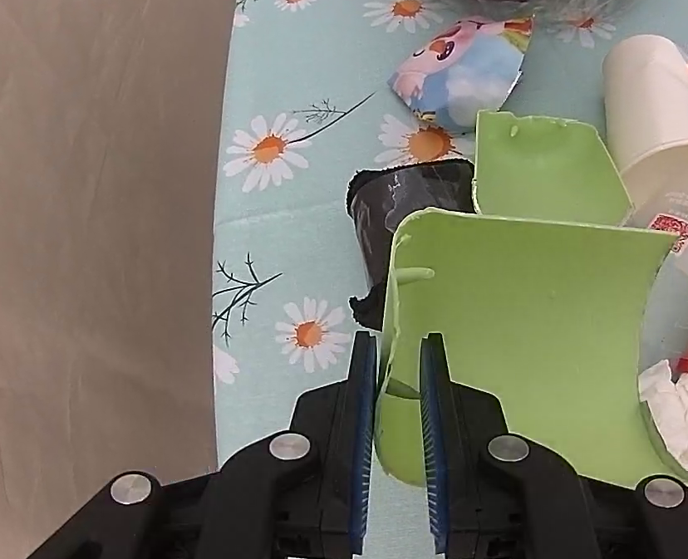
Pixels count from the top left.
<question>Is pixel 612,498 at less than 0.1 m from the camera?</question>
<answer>Yes.</answer>
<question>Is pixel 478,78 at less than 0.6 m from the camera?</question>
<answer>Yes.</answer>
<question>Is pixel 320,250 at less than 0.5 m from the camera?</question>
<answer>Yes.</answer>
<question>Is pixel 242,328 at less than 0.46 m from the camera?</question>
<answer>Yes.</answer>
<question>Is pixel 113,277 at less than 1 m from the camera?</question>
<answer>Yes.</answer>
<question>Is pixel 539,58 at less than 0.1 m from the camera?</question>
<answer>No.</answer>
